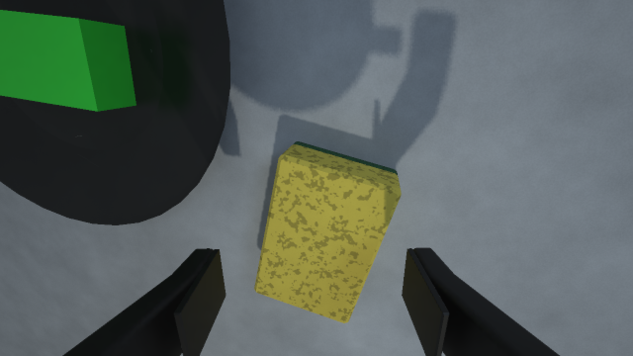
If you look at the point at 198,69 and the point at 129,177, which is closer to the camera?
the point at 198,69

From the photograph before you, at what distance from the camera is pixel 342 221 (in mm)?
144

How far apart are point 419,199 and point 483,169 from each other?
0.037 metres

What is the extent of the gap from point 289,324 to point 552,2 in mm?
259

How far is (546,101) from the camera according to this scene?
0.433 feet

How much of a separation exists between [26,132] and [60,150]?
28 mm

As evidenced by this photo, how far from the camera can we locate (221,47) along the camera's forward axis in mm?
134

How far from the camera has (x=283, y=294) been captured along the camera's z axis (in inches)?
6.78

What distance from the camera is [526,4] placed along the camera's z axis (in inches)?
4.72

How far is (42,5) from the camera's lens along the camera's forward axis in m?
0.161

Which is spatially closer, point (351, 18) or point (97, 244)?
point (351, 18)

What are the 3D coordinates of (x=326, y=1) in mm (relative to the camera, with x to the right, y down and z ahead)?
(5, -88, 135)

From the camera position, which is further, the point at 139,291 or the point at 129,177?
the point at 139,291

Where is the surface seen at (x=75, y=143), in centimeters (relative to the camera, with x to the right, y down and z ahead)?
(-17.4, -2.5, 19.5)

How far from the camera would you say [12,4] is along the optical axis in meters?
0.165

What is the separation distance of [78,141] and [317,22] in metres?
0.188

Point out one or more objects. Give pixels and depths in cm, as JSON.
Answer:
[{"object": "plate", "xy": [131, 140], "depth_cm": 18.5}, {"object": "sponge", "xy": [324, 228], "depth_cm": 14.8}, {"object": "block", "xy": [64, 61], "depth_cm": 14.2}]

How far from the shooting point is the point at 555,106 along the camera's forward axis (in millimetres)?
132
